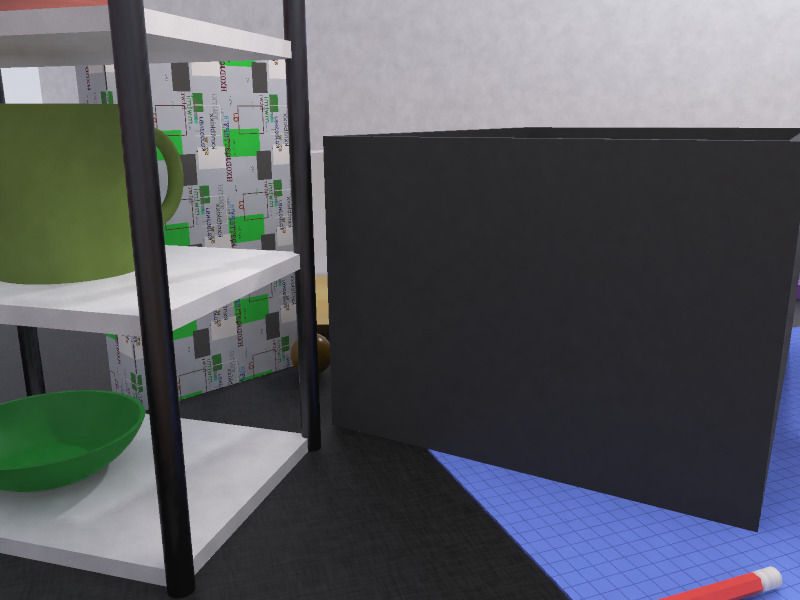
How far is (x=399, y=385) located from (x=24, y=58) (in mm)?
322

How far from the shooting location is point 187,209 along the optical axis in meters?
0.584

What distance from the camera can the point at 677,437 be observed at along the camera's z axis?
421mm

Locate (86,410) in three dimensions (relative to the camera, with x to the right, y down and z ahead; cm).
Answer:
(-22.7, 8.0, 51.5)

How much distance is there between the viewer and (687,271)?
39.8 cm

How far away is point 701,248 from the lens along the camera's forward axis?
0.392 m

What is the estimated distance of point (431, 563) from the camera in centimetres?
38.6

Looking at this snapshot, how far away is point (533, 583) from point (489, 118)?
3352 millimetres

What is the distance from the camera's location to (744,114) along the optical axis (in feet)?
9.957

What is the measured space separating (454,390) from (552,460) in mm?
80

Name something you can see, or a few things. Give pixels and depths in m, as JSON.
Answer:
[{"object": "mug", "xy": [69, 193], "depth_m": 0.389}]

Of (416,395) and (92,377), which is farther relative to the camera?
(92,377)

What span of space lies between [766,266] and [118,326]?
0.331m

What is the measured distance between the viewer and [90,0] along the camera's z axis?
15.28 inches

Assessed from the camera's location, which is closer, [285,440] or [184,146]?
[285,440]

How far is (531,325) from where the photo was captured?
1.486 feet

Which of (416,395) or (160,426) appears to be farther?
(416,395)

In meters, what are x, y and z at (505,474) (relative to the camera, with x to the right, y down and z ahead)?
(0.071, 0.117, 0.478)
